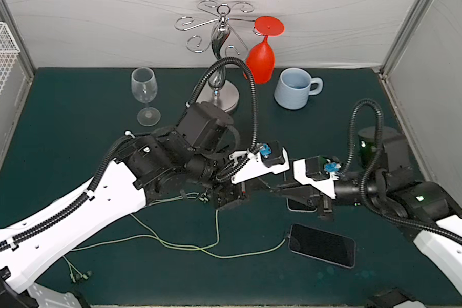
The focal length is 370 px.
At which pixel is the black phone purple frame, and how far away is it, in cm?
(300, 241), 88.2 cm
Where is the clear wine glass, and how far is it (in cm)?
(143, 81), 99.0 cm
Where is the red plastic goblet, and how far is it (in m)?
(260, 59), 0.986 m
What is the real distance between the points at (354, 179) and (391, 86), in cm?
78.2
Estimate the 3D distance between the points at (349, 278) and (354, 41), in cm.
70.0
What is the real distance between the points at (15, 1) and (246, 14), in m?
0.650
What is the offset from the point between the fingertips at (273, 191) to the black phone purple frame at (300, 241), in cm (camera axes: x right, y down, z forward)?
10.4, 16.2, 19.6
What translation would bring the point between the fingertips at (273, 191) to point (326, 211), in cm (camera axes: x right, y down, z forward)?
7.1, 1.5, -7.5
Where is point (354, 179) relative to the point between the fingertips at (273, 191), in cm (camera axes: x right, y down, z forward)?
12.1, -3.6, -6.7
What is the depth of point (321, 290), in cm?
82.4
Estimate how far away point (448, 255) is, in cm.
48.5
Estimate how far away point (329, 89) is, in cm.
116.1
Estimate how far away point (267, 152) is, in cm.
55.7
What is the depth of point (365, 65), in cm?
125.3
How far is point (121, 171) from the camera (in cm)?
48.8
